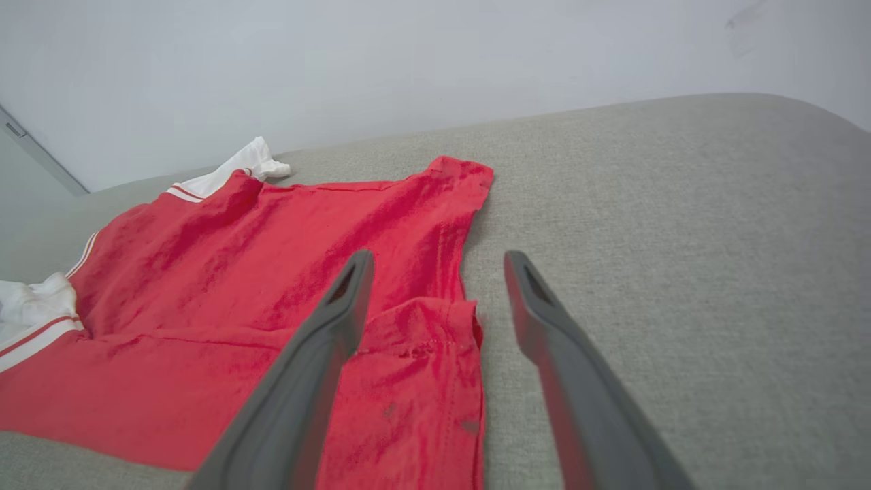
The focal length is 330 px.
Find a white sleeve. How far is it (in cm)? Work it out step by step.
Pixel: (252, 160)
Edge pixels: (173, 185), (270, 156)
Size in the image = √((270 - 173)² + (185 - 156)²) = 101 px
True size ≈ 11.4 cm
Distance from the camera = focal length · true size / size in the image = 330 · 11.4 / 101 = 37.2 cm
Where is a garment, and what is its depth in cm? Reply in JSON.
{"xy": [204, 274], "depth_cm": 25.0}
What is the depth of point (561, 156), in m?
0.29
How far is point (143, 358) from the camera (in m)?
0.20
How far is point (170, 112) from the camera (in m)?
0.65
